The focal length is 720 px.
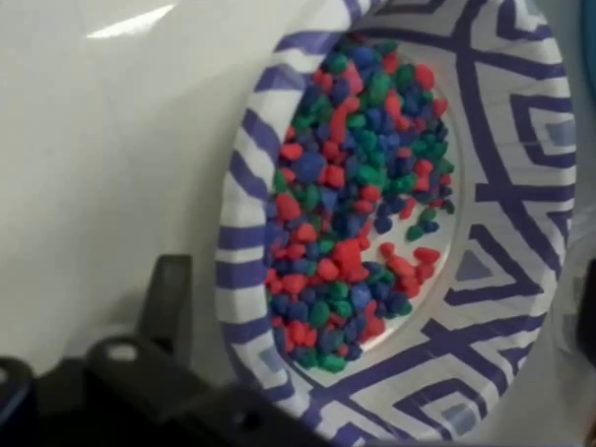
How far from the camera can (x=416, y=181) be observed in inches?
9.49

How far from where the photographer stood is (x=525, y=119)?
9.70 inches

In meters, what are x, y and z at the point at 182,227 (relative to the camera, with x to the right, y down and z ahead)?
(-0.031, 0.001, 0.192)

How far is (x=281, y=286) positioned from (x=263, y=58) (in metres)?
0.064

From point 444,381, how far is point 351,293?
4.4 cm

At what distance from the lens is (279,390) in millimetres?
170

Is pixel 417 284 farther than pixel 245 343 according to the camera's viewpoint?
Yes

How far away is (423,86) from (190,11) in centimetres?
8.8

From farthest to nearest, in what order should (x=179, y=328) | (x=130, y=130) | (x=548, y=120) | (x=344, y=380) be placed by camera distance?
(x=548, y=120) > (x=344, y=380) > (x=130, y=130) > (x=179, y=328)

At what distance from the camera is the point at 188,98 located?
187mm

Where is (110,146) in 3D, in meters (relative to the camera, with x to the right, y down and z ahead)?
(-0.046, -0.019, 0.174)

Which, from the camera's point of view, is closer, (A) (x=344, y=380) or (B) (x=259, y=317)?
(B) (x=259, y=317)

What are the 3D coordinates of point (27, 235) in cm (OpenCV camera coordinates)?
(-6.3, 0.3, 16.3)

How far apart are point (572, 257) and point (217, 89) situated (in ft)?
0.671

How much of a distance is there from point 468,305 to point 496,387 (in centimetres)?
3.0

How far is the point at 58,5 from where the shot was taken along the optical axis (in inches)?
6.30

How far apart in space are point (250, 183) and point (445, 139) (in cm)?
12.1

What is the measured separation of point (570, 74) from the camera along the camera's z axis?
12.20 inches

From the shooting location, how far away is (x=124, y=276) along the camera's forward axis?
0.182 metres

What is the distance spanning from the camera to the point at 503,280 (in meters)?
0.256

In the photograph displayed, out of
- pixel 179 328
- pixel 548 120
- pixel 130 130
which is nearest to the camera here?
pixel 179 328

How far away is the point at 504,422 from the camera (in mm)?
321

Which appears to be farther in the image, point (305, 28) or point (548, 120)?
point (548, 120)
